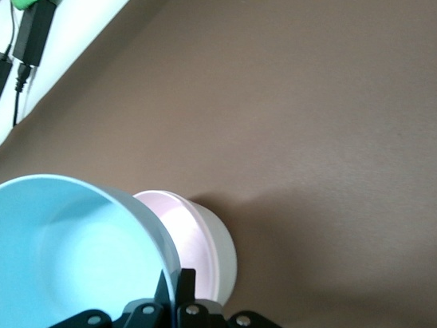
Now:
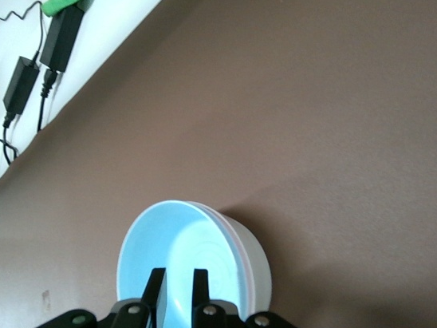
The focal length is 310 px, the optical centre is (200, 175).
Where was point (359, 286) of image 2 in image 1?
[311, 262]
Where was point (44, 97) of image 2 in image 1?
[18, 92]
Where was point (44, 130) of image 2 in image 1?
[19, 125]
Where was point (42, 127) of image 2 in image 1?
[18, 121]
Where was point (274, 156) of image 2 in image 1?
[239, 146]
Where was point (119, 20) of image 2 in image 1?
[91, 15]
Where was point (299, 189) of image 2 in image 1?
[260, 177]
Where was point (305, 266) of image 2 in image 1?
[266, 247]
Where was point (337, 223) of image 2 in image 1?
[293, 206]
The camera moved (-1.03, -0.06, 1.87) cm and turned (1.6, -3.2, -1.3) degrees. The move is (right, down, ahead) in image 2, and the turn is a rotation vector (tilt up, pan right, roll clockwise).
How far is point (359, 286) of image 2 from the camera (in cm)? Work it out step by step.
Match in image 1: (311, 262)
Lens distortion: small
Without the rotation = (311, 262) rotated by (-1.6, 3.2, 1.3) degrees = (330, 276)
Shift in x = 330 - 359 = -29 px
Pixels from centre = 330 - 200 = 130 px
Depth = (focal length * move right - pixels from centre * move ahead) / shift = (310 * (-1.03) - 130 * 1.87) / (-29) = (-319.3 - 243.1) / (-29) = -562.4 / (-29) = 19.4 cm
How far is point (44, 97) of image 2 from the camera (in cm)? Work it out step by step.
Match in image 1: (18, 92)
Lens distortion: small
Without the rotation = (18, 92) rotated by (-1.6, 3.2, 1.3) degrees = (43, 100)
Shift in y = 100 - 97 = 3 px, too small to triangulate
Estimated depth ~ 53.9 cm
